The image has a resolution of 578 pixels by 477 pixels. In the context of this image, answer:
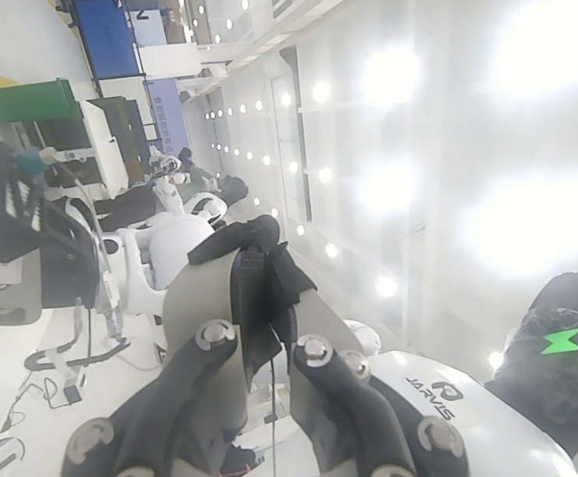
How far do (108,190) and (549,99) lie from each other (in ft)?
12.627

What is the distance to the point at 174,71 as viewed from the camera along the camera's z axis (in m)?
6.414

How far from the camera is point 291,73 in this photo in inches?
273.98

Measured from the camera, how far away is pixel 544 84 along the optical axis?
3.407m

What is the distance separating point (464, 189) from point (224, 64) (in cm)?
529.7

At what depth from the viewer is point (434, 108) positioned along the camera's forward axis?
4429mm

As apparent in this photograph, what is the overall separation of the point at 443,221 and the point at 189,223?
475.8 centimetres

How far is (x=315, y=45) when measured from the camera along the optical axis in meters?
6.223

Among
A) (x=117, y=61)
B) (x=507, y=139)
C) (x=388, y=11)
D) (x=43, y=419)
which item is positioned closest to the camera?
(x=43, y=419)

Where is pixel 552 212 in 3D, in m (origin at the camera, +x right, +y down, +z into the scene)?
(2.560, -0.230, 3.523)

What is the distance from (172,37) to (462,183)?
17.686 ft

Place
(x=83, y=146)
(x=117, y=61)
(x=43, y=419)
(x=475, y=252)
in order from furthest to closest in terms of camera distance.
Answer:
(x=117, y=61), (x=475, y=252), (x=83, y=146), (x=43, y=419)

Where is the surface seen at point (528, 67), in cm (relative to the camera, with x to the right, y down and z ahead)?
(224.9, -159.1, 349.5)

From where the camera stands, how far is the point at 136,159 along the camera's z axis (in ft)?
8.984

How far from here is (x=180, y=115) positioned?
6.584m

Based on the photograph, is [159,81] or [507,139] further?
[159,81]

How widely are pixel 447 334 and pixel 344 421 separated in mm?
5418

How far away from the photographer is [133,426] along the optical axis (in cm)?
7.0

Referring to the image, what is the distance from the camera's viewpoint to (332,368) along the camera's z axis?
3.39 inches

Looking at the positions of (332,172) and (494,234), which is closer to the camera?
(494,234)

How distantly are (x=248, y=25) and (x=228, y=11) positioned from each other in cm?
43.6

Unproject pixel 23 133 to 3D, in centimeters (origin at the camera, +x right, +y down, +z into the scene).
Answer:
(-187.2, -72.8, 240.8)

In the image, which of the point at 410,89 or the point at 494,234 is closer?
the point at 494,234
